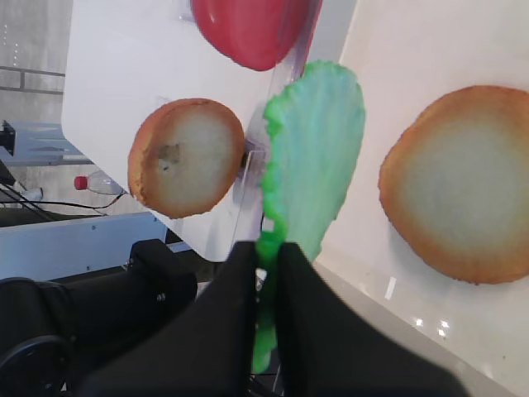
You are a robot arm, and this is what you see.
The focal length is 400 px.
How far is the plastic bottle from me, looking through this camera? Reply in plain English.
Estimated at 95.9 centimeters.

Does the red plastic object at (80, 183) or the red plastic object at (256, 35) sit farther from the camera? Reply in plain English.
That's the red plastic object at (80, 183).

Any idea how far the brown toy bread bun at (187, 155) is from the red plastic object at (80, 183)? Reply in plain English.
Around 72.4 centimeters.

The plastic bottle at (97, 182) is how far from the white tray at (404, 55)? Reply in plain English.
Estimated: 86.3 centimeters.

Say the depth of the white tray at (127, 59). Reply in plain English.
I'd say 47.6 centimeters.

